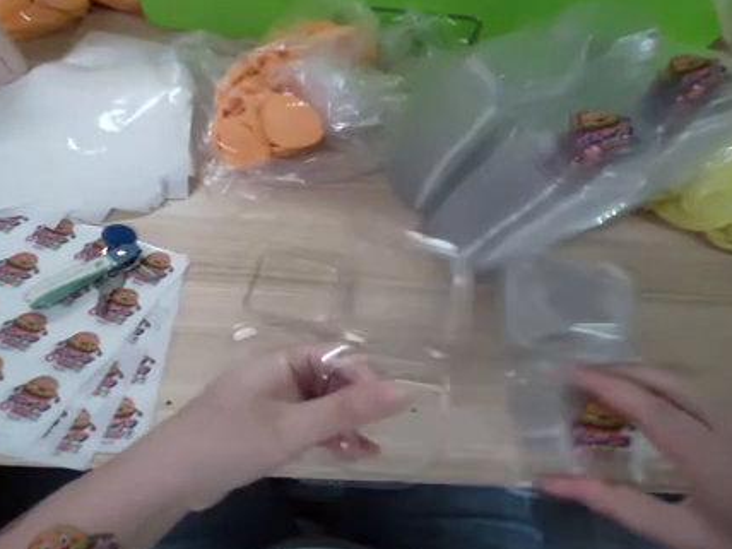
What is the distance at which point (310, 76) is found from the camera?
409mm

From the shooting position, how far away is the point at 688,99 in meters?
0.334

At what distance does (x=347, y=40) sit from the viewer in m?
0.412

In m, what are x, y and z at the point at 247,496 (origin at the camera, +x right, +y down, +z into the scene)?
(-0.121, 0.294, 0.558)

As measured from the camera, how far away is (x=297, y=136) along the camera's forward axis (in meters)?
0.445

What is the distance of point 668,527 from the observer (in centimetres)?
24.1

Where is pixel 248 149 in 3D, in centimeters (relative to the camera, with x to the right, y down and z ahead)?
(-10.5, -14.8, 46.1)

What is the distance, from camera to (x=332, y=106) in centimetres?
42.1

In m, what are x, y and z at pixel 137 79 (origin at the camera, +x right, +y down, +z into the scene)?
(-0.227, -0.257, 0.499)

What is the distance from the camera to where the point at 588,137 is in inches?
12.02

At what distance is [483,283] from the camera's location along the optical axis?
437mm

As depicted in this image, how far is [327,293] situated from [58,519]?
10.43 inches

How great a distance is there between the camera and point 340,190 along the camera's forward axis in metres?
0.473
